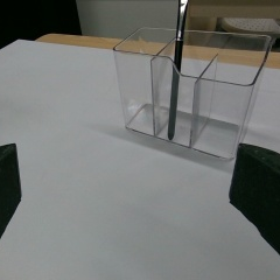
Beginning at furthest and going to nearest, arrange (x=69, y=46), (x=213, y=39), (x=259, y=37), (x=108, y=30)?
(x=108, y=30) > (x=69, y=46) > (x=213, y=39) > (x=259, y=37)

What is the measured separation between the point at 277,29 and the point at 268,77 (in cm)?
159.8

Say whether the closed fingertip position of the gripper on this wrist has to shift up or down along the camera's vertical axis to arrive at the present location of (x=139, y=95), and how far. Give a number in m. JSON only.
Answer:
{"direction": "up", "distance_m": 0.053}

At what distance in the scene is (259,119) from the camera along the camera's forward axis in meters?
0.305

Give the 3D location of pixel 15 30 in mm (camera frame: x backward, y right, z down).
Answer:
(-1393, -726, -643)

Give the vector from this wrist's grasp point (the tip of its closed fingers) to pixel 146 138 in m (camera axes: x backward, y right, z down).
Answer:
(-0.184, 0.015, -0.008)

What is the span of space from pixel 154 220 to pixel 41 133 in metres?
0.188

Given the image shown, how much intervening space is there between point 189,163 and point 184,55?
0.374 ft

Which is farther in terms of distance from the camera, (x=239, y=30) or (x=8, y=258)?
(x=239, y=30)

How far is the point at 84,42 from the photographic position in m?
0.592

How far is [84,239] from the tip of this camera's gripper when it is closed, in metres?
0.129

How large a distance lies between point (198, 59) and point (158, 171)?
123mm

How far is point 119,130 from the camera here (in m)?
0.311

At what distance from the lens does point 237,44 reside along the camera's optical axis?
0.815 ft

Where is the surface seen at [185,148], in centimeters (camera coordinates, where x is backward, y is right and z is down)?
(-28.0, 4.8, 0.9)

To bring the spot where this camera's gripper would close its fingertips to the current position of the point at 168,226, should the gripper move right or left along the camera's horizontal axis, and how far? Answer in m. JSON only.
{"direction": "right", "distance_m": 0.031}

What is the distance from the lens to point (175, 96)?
0.795 ft

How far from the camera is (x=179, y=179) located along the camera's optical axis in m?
0.250

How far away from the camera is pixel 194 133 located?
0.263 metres

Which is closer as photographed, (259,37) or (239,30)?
(259,37)

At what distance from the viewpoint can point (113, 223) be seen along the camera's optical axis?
8.59 inches

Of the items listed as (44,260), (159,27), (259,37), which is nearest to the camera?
(44,260)

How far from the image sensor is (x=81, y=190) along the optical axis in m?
0.246

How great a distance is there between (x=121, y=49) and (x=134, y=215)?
160 mm

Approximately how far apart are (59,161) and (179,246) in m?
0.153

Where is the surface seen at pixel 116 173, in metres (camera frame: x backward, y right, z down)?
(-0.260, -0.025, 0.034)

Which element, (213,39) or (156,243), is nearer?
(156,243)
